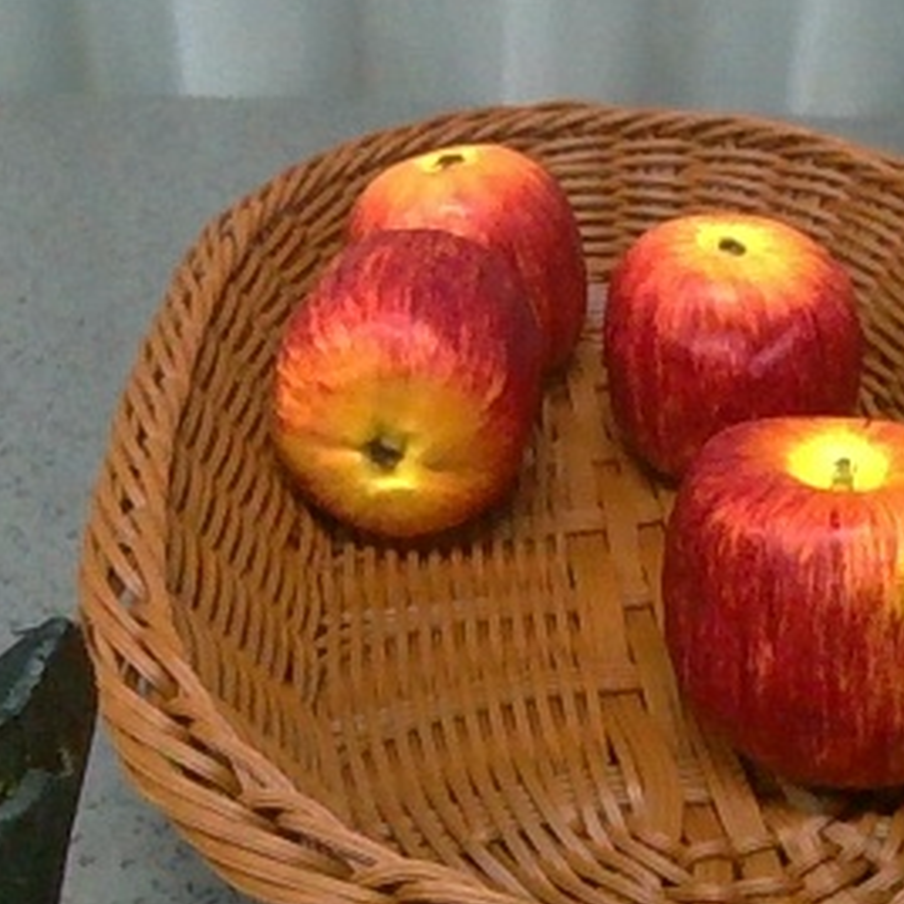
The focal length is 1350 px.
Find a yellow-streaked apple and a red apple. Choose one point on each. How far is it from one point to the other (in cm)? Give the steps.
Yellow-streaked apple: pixel (406, 352), depth ≈ 30.5 cm
Red apple: pixel (834, 588), depth ≈ 23.6 cm
Difference across the image ≈ 9.1 cm
Depth difference = 30.5 - 23.6 = 6.9 cm
Distance = √(difference across the image² + depth difference²) = √(9.1² + 6.9²) = 11.4 cm
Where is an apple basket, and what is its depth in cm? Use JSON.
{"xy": [430, 743], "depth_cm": 27.8}
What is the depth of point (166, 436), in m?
0.28
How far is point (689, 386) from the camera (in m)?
0.34
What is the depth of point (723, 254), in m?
0.35
